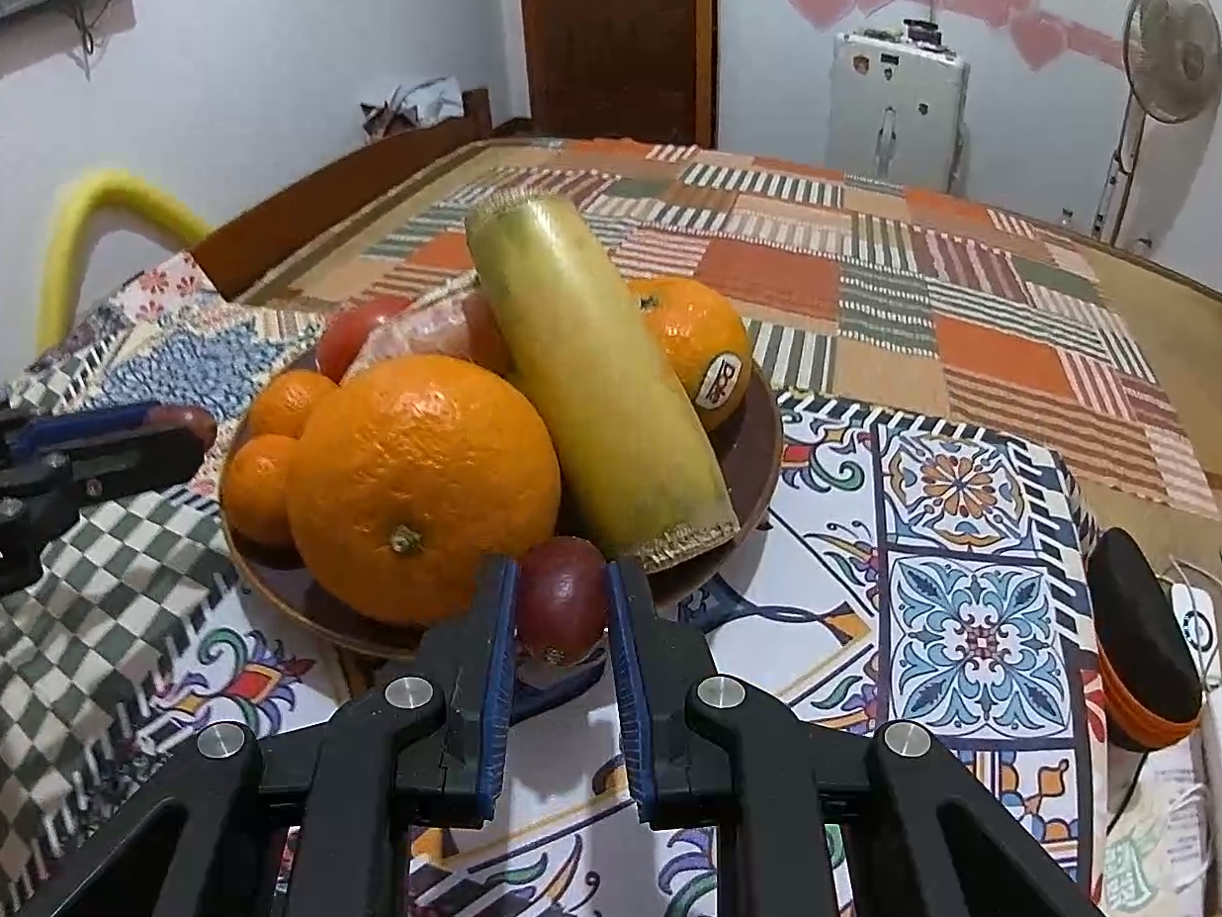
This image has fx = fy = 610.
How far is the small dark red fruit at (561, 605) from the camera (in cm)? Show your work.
Physical size ≈ 2.7 cm
Endpoints: (561, 536), (561, 664)
Size in pixels = 664 − 536 = 128 px
Depth = focal length × physical size ÷ size in pixels = 610 × 2.7 ÷ 128 = 12.9 cm
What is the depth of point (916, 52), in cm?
111.2
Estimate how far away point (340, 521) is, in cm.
12.4
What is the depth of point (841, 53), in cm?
123.2
